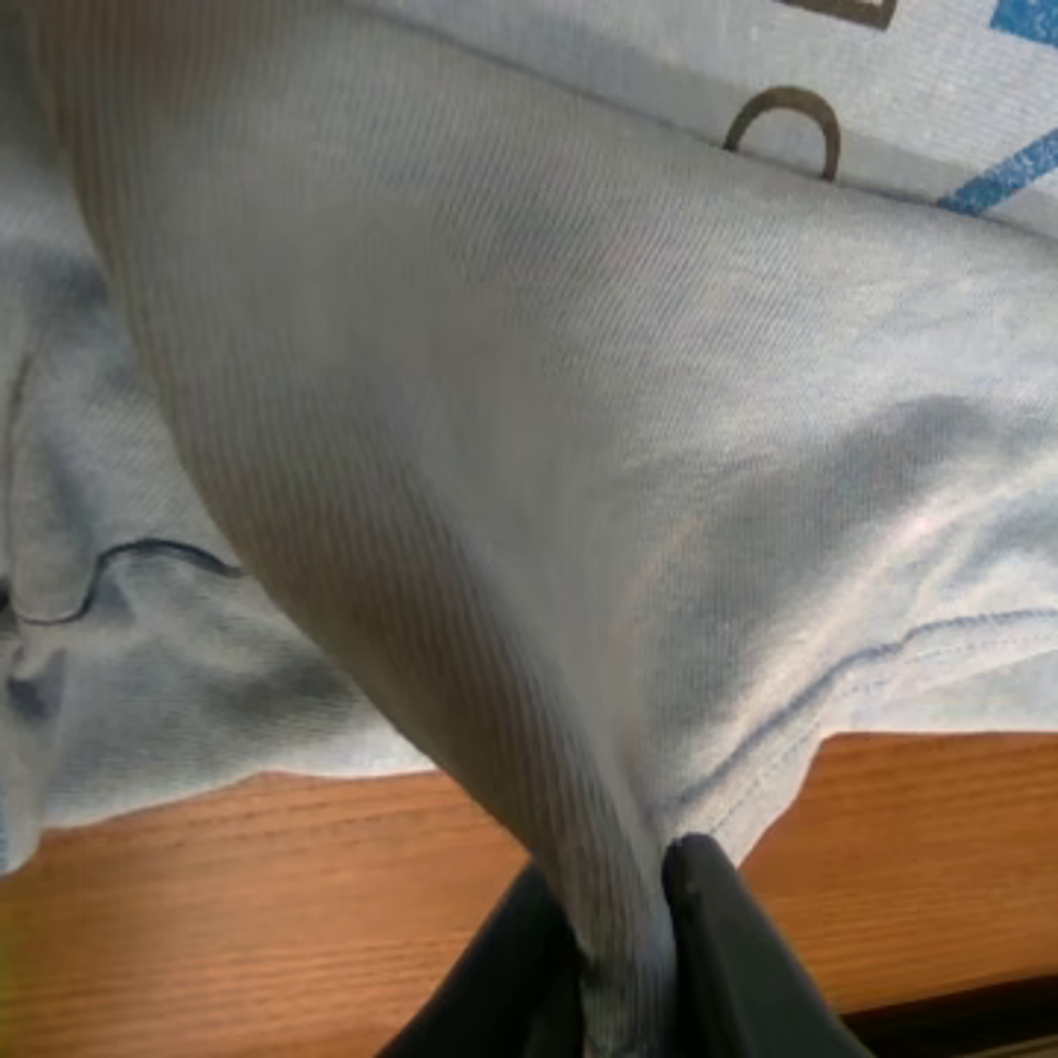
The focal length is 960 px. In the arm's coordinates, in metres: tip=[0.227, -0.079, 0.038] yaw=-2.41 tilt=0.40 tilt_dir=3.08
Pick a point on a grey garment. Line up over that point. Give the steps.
Grey garment: at (689, 445)
Going straight down, the gripper lands at: (531, 550)
Error right in the picture ≈ 0.020 m
Error up in the picture ≈ 0.017 m
Picture right, in the arm's axes = (cos(yaw), sin(yaw)) = (cos(-2.41), sin(-2.41)) = (-0.744, -0.668)
Picture up, in the arm's axes = (-sin(yaw), cos(yaw)) = (0.668, -0.744)
Move = error right × picture right + error up × picture up = 0.020 × (-0.744, -0.668) + 0.017 × (0.668, -0.744) = (-0.004, -0.026) m
New position = tip + move = (0.227, -0.079) + (-0.004, -0.026) = (0.223, -0.105) m
Length of the move = √((-0.004)² + (-0.026)²) = 0.026 m
Lined up already (within 0.02 m)? 0.026 ≥ 0.02, so no
